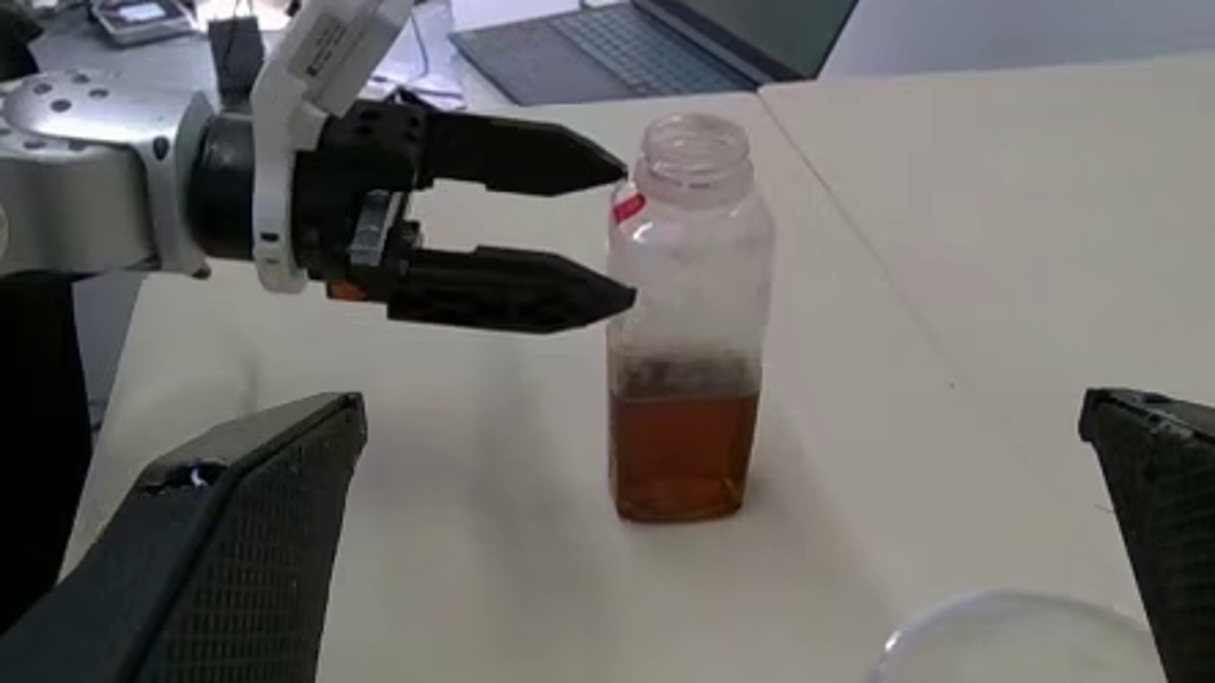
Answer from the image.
<question>Give your best guess for how wide the drink at pixel (681, 448) is. Use millimetres. Just the number.</question>
<answer>51</answer>
<question>What's the depth to the drink at pixel (681, 448), in millimetres? Just the number.</question>
<answer>393</answer>
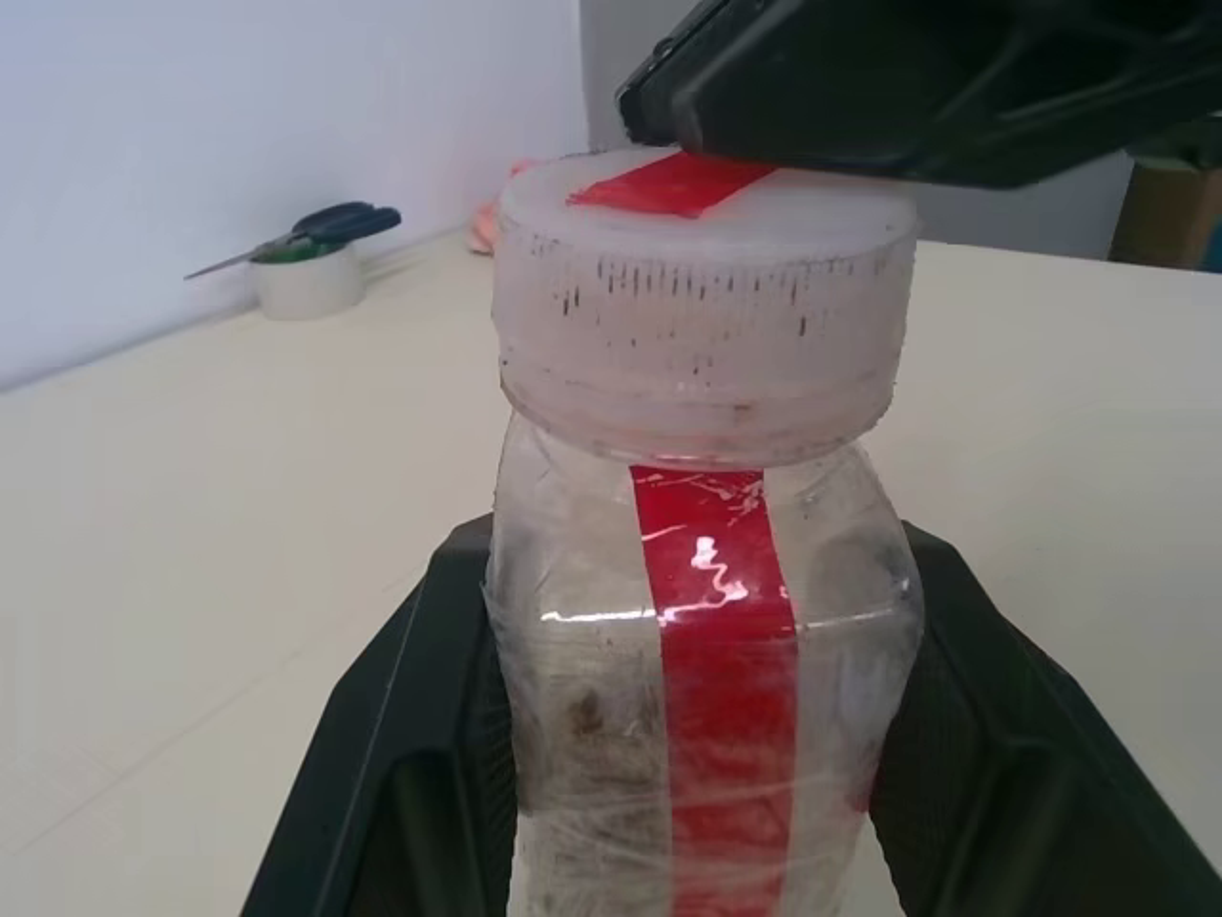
<question>Give your best guess for how wide the cap is. Use millimetres. Just the number.</question>
<answer>20</answer>
<question>What's the depth to the cap, in millimetres? Just the number.</question>
<answer>57</answer>
